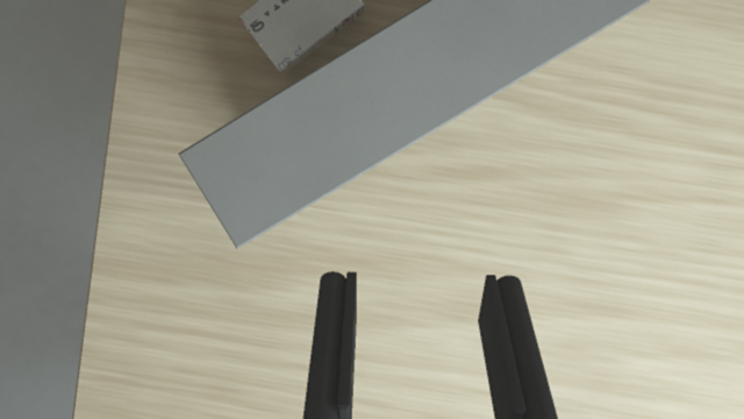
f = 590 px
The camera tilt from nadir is 4°.
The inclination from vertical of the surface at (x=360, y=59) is 90°.
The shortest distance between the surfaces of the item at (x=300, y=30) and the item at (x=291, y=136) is 3.3 cm.
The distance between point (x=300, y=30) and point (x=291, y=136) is 14.0 cm.
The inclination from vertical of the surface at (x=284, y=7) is 90°.
